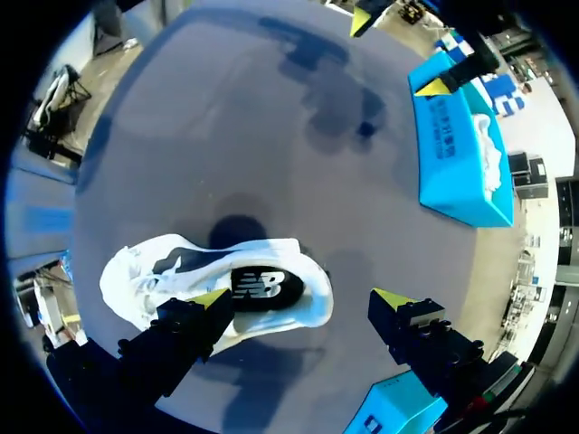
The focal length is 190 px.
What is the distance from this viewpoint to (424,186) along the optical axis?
0.301 m

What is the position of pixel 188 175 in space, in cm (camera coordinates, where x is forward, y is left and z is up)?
(21.1, 14.8, 6.1)

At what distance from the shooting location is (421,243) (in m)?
0.315

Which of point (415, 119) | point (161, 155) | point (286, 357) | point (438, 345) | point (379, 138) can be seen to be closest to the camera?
point (438, 345)

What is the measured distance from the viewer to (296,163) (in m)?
0.251

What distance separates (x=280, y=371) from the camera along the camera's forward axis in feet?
0.784

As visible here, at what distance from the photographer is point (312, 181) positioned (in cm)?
25.7

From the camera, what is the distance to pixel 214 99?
21.9 centimetres

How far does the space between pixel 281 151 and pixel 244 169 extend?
5.6 cm

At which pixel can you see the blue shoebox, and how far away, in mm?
[452,172], 239 mm

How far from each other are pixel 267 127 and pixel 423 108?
1.111 ft

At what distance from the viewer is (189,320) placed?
0.061m

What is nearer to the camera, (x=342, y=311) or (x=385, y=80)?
(x=342, y=311)

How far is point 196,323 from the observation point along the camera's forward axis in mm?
65

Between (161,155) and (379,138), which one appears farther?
(379,138)

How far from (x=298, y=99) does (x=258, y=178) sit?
0.483ft

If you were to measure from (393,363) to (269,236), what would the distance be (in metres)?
0.395

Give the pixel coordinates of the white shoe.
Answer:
[217, 289]

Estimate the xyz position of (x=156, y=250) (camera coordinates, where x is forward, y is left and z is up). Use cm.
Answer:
(17.1, 16.7, -3.2)
